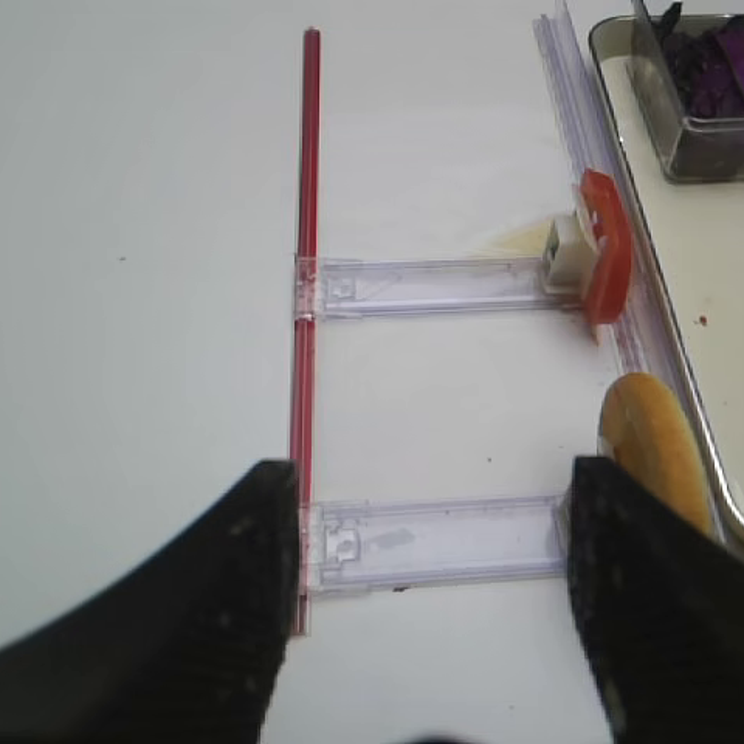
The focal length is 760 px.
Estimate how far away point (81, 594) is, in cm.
31.9
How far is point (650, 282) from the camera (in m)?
0.409
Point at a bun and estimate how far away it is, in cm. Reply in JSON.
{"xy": [644, 425], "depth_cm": 27.3}
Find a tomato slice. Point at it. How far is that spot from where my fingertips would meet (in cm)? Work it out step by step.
Where the fingertips would meet: at (438, 510), depth ≈ 12.1 cm
Tomato slice: at (606, 295), depth ≈ 36.2 cm
Forward = object depth - fingertip depth = 36.2 - 12.1 = 24.1 cm
Right of the fingertips ≈ 8.2 cm
Down from the fingertips ≈ -4.7 cm
Straight-line distance = √(forward² + right² + down²) = √(24.1² + 8.2² + (-4.7)²) = 25.9 cm
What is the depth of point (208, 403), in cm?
36.9
